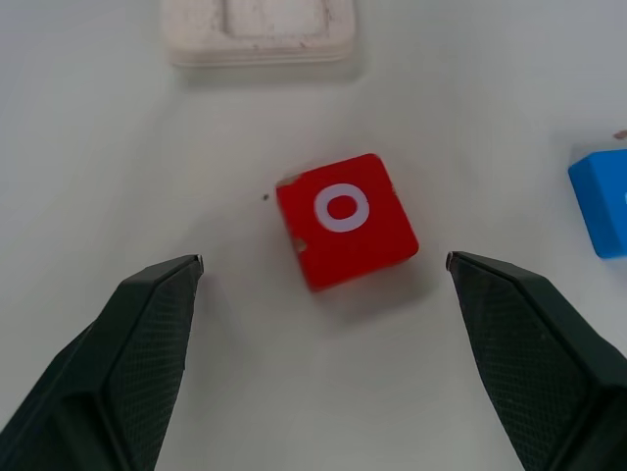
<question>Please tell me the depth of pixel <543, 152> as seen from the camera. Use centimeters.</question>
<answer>From where the picture was taken, pixel <543, 152> is about 12.9 centimeters away.</answer>
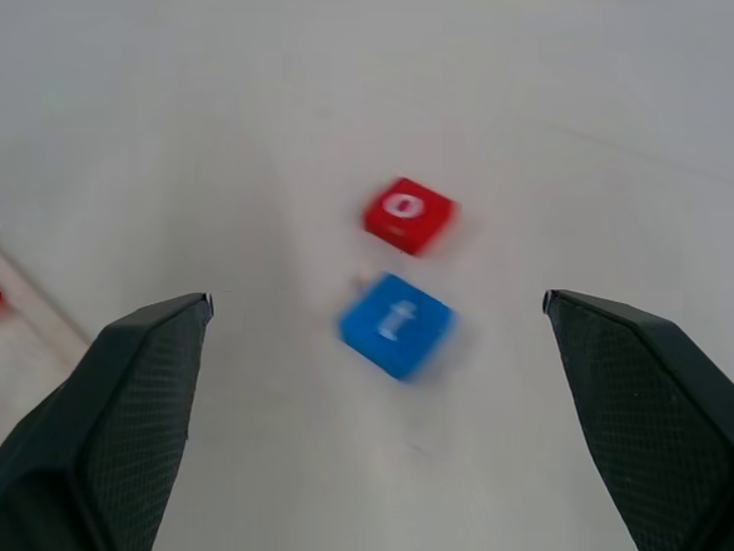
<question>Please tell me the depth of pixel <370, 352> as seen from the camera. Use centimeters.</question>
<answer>From where the picture was taken, pixel <370, 352> is about 17.9 centimeters away.</answer>
